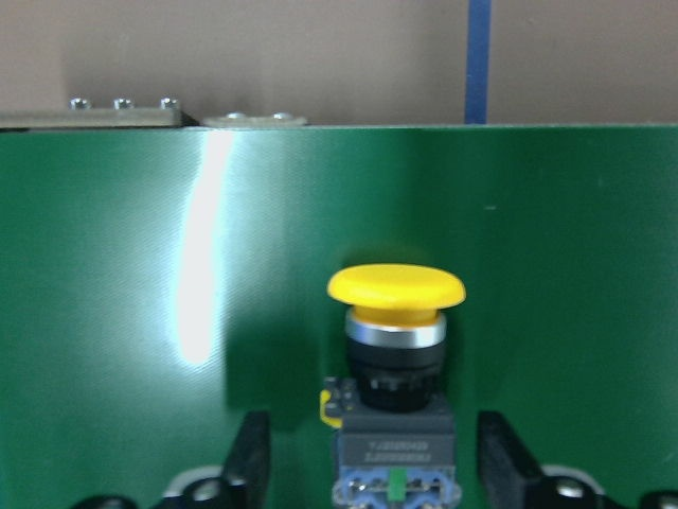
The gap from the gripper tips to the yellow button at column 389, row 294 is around 0.050 metres.
